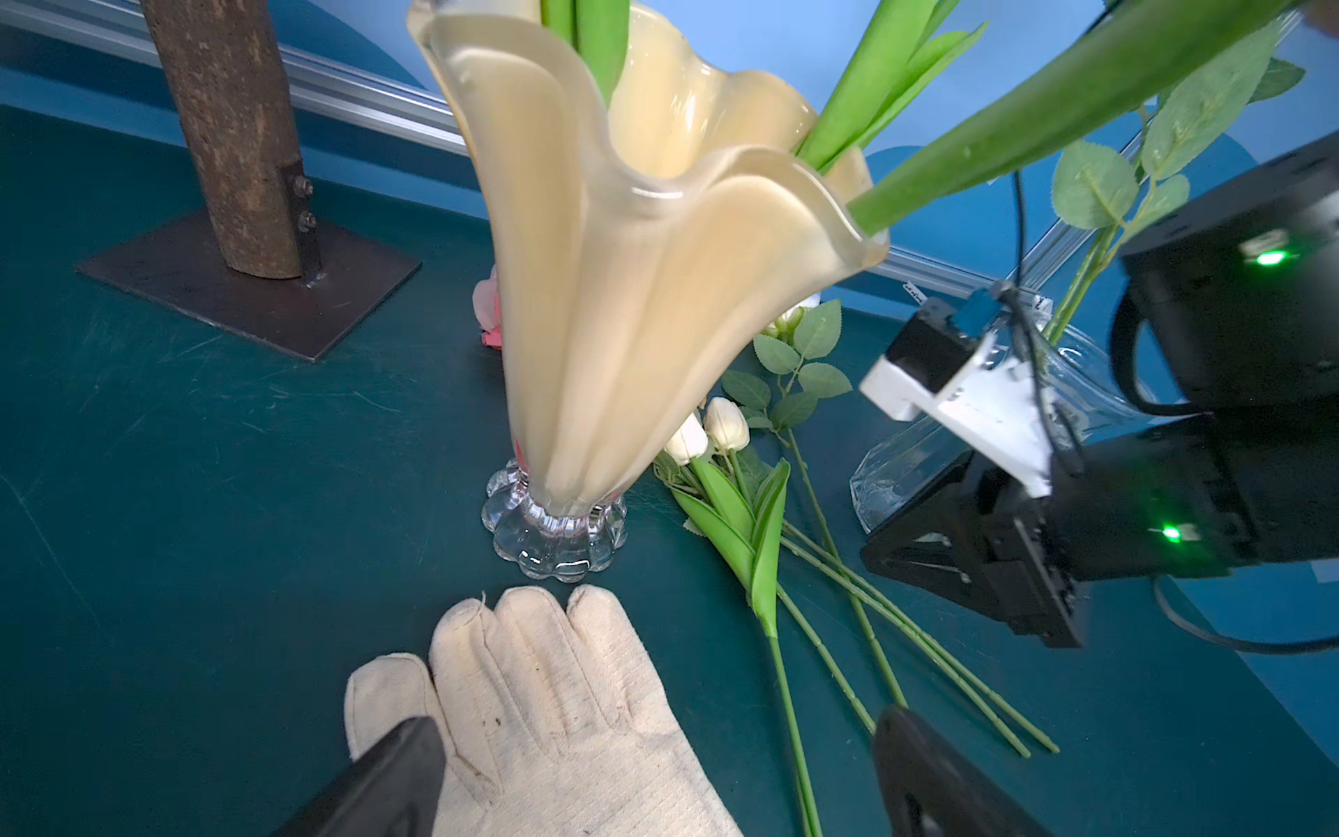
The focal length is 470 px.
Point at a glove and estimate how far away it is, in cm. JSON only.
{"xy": [569, 754], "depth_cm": 21.3}
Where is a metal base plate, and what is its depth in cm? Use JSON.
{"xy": [295, 315], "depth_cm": 30.9}
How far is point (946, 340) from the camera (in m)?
0.20
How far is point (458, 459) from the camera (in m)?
0.29
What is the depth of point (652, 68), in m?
0.17
